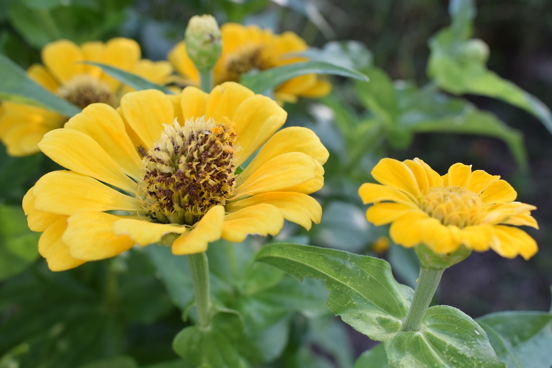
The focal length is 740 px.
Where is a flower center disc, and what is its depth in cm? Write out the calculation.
Position in the image: (188, 171)
Opposite edges: (148, 219), (229, 121)
Apparent size = sqrt((229 - 148)**2 + (219 - 121)**2) = 127 px
True size ~ 3.2 cm
Distance from the camera = focal length * true size / apparent size = 740 * 3.2 / 127 = 18.6 cm
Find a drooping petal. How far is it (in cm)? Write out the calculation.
Position in the image: (77, 195)
Opposite edges: (33, 189), (137, 202)
Apparent size = sqrt((137 - 33)**2 + (202 - 189)**2) = 105 px
True size ~ 2.4 cm
Distance from the camera = focal length * true size / apparent size = 740 * 2.4 / 105 = 16.9 cm
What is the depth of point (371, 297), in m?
0.179
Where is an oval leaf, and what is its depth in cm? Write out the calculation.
Position in the image: (296, 71)
Opposite edges: (239, 81), (365, 76)
Apparent size = sqrt((365 - 239)**2 + (81 - 76)**2) = 126 px
True size ~ 3.5 cm
Distance from the camera = focal length * true size / apparent size = 740 * 3.5 / 126 = 20.6 cm
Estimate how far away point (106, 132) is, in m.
0.188
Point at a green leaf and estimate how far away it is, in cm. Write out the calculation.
Position in the image: (348, 285)
Opposite edges: (271, 244), (405, 317)
Apparent size = sqrt((405 - 271)**2 + (317 - 244)**2) = 153 px
True size ~ 3.7 cm
Distance from the camera = focal length * true size / apparent size = 740 * 3.7 / 153 = 17.9 cm
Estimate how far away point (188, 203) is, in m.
0.183
